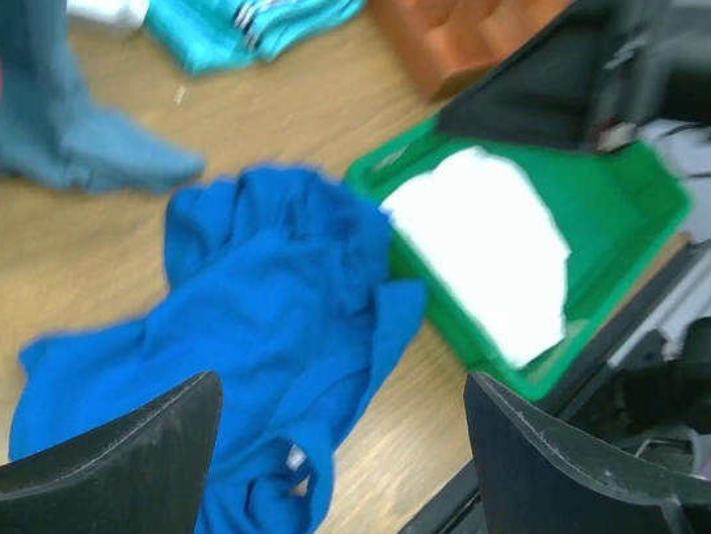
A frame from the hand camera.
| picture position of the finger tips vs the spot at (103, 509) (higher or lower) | higher |
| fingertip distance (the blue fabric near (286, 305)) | 24.2 centimeters |
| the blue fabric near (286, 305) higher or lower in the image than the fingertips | higher |
